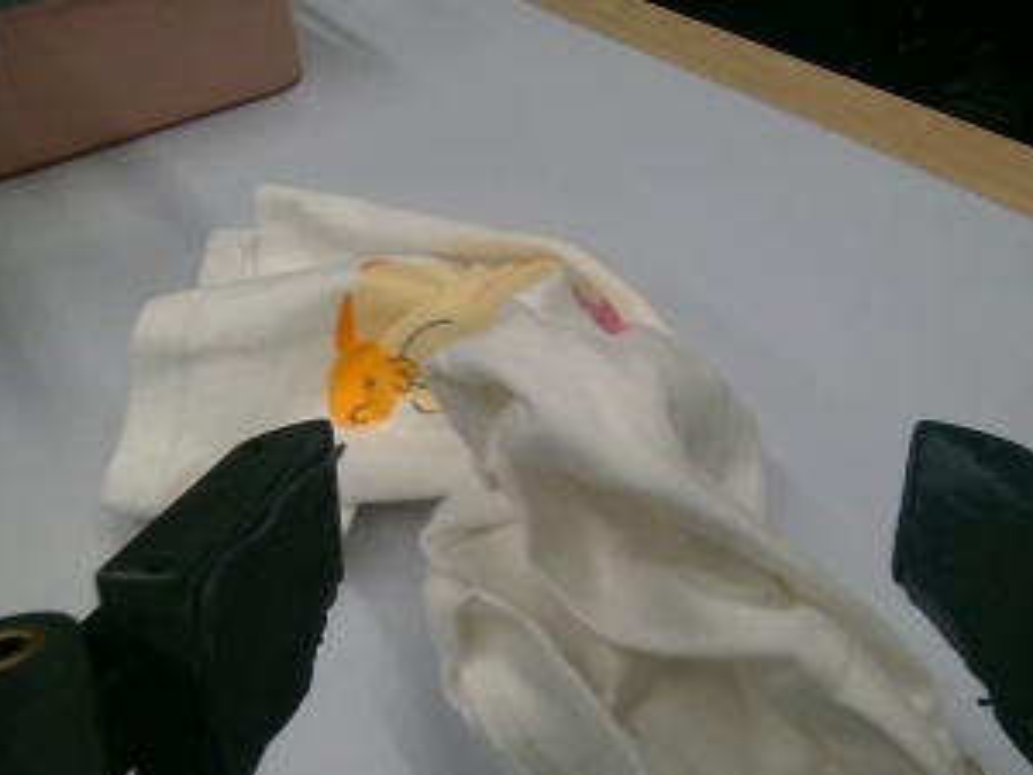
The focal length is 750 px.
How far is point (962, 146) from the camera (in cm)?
39.9
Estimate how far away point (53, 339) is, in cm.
29.1
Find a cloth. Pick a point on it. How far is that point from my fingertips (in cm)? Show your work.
Where the fingertips would meet: at (612, 471), depth ≈ 11.2 cm
Cloth: at (680, 680), depth ≈ 15.5 cm
Ahead = object depth - fingertip depth = 15.5 - 11.2 = 4.3 cm
Right of the fingertips ≈ 1.8 cm
Down from the fingertips ≈ 4.6 cm
Total distance = √(ahead² + right² + down²) = √(4.3² + 1.8² + 4.6²) = 6.5 cm
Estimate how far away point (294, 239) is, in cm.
28.2
